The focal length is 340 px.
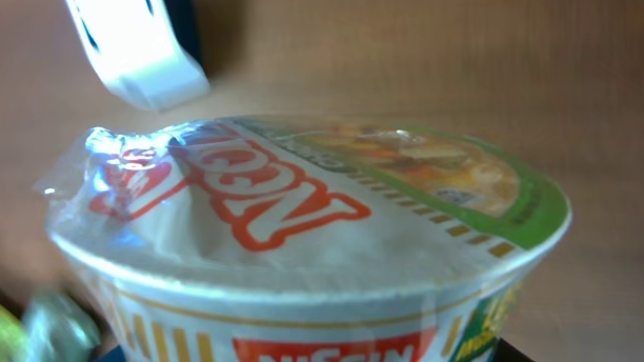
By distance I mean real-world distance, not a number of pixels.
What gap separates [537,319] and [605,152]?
126 millimetres

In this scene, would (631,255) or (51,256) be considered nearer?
(631,255)

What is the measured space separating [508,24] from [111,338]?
46.2 cm

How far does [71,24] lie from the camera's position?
401 mm

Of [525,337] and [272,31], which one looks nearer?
[525,337]

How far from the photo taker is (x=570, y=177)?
0.242 m

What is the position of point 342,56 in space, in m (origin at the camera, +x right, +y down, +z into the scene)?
(0.018, -0.109, 0.299)

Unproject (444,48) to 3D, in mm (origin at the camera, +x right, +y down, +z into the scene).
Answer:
(99, -107, 275)

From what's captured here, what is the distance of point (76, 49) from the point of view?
0.394 meters

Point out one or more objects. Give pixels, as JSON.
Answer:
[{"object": "cup", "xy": [299, 235]}]

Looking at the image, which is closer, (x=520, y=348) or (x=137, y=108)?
(x=520, y=348)

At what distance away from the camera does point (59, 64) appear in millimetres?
400

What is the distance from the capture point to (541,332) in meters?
0.238

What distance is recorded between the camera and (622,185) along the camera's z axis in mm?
233

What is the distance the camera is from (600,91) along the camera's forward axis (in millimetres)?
242

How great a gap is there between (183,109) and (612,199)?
36.6cm

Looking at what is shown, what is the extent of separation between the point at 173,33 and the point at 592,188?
1.114ft

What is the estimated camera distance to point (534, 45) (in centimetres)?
25.7
